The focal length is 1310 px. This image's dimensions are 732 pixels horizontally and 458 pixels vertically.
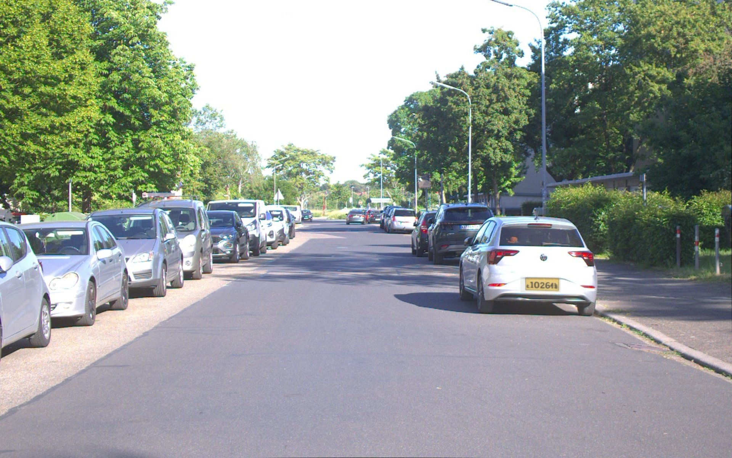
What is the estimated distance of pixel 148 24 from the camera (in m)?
49.2

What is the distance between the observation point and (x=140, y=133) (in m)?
49.6

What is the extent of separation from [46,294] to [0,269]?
1637 mm

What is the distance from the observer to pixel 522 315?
62.4 ft

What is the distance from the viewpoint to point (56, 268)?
17.3 meters

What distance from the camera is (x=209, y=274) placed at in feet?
94.8

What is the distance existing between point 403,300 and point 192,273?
234 inches

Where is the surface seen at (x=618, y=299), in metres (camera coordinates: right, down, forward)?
(4.12, 1.21, 21.14)

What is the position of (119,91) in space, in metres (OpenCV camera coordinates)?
(-8.97, -4.85, 48.08)

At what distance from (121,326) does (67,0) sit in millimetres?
26830

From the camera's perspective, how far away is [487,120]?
78255 mm

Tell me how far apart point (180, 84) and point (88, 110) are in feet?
27.5

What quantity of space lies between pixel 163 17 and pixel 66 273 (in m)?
31.6

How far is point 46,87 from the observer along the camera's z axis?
133 ft

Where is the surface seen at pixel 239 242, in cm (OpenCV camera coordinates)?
(-358, 53, 3769)

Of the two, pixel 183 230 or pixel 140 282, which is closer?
pixel 140 282

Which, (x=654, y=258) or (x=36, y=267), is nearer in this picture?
(x=36, y=267)

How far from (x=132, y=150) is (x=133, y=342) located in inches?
1339

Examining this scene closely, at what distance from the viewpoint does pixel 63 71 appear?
1567 inches

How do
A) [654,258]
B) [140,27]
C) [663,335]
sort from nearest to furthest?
[663,335], [654,258], [140,27]

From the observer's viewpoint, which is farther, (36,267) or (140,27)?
(140,27)

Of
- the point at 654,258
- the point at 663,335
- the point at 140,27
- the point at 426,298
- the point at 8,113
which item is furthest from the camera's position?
the point at 140,27

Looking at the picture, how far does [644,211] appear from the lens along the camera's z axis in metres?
31.6
